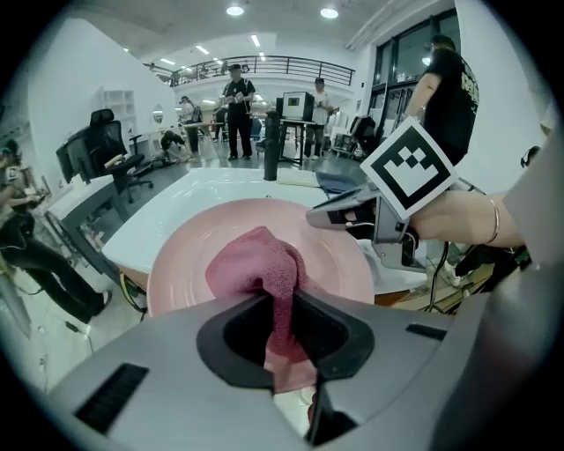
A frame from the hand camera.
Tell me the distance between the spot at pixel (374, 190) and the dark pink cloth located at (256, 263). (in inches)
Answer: 5.4
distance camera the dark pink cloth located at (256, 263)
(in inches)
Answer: 4.1
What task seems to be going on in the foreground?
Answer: Wiping a plate with a cloth
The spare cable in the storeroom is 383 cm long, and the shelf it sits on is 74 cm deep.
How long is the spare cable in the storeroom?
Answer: 383 cm
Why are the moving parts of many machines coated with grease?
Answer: Grease reduces friction and wear between parts that rub together.
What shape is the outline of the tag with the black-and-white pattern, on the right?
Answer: Square
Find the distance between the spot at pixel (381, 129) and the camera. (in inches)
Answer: 113.3
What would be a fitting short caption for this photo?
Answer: Gripper cleaning a dish in a busy workspace
